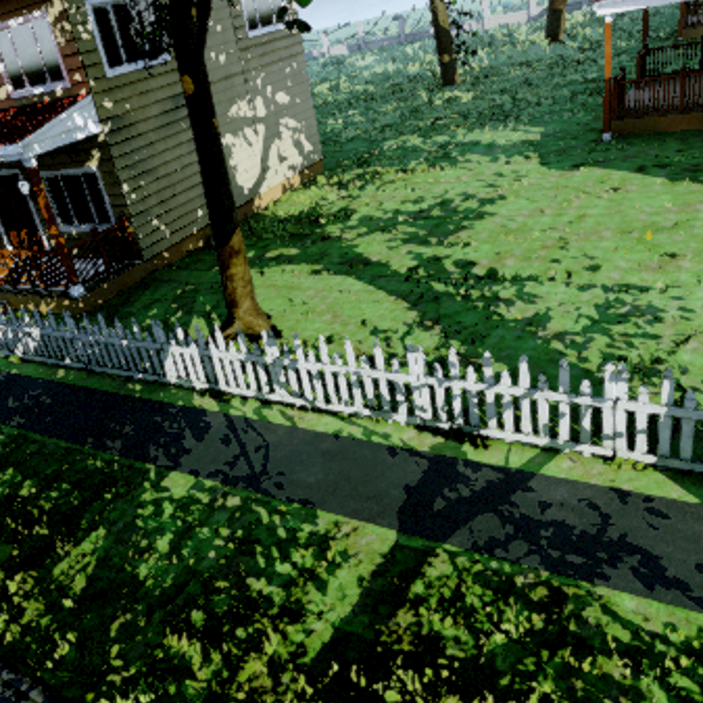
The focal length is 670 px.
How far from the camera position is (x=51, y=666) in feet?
18.9

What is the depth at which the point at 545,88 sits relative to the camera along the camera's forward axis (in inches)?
990

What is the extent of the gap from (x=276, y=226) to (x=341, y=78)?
28.1 meters

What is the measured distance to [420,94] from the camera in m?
29.1

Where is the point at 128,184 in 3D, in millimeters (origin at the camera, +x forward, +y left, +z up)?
(13575, 4761, 3528)

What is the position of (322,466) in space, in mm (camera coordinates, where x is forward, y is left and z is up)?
(7662, 384, -1309)

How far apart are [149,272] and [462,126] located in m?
12.2

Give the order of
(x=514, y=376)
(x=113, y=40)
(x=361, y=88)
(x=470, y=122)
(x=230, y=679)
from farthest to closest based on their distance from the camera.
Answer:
(x=361, y=88)
(x=470, y=122)
(x=113, y=40)
(x=514, y=376)
(x=230, y=679)

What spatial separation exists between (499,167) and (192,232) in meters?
7.73

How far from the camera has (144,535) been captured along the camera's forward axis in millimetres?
7071

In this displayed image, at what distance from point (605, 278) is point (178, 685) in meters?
8.33

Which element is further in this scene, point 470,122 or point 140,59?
point 470,122

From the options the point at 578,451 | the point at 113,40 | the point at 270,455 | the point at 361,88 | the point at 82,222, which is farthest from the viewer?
the point at 361,88

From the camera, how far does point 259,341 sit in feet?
34.8

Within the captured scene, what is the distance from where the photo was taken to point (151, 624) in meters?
6.03

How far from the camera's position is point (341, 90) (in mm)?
35845

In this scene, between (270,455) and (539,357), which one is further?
(539,357)

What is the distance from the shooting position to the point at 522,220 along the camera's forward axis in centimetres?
1352

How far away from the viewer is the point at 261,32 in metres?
17.0

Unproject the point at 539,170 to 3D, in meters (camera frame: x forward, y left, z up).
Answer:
(16.36, -4.26, 4.27)

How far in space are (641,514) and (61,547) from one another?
5893 mm

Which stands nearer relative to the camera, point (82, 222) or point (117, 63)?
point (117, 63)

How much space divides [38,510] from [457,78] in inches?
1077
